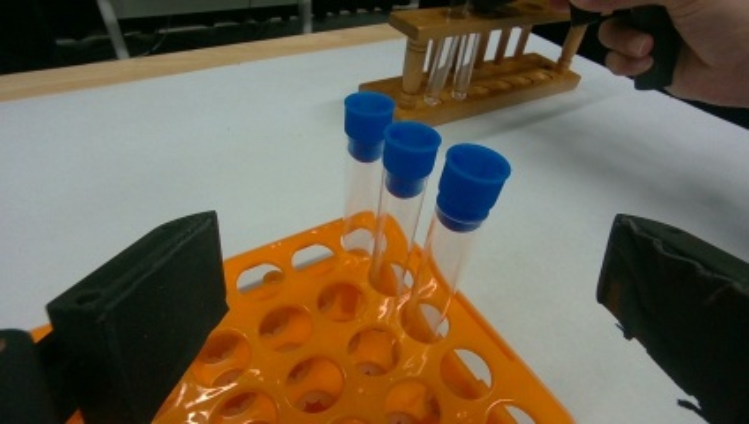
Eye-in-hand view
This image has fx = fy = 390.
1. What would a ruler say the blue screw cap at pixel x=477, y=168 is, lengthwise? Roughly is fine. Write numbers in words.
two centimetres
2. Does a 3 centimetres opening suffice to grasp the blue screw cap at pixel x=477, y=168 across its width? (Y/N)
Y
